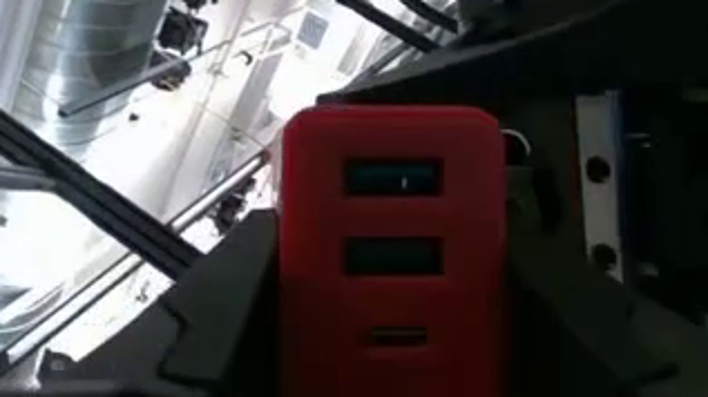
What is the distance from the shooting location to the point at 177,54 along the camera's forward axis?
12.915 ft

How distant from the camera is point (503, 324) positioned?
0.090 metres

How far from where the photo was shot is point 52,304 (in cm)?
371.8

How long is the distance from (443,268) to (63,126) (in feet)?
9.936

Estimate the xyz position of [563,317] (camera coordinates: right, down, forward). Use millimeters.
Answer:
(21, 12, 74)

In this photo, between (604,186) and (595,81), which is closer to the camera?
(595,81)

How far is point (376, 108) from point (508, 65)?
5.3 centimetres

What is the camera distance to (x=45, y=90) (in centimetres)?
276.6

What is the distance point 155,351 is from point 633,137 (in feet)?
0.449

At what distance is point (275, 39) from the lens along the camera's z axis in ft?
15.721

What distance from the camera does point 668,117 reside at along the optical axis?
0.549ft

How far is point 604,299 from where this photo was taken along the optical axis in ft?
0.254

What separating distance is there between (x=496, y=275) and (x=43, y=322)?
4082 millimetres

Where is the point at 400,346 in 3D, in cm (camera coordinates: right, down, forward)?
(0.5, 1.8, 9.0)

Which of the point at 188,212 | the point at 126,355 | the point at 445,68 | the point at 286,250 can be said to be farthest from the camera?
the point at 188,212

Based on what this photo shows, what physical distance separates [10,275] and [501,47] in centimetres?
353.0

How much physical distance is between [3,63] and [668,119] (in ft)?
8.590

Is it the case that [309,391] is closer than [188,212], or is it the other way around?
[309,391]

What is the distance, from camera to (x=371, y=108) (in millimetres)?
89

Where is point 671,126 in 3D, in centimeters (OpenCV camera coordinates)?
(7.2, -1.7, 16.7)

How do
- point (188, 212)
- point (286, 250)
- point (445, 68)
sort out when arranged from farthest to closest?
1. point (188, 212)
2. point (445, 68)
3. point (286, 250)

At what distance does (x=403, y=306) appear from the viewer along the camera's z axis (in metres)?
0.089

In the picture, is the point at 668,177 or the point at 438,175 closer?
the point at 438,175
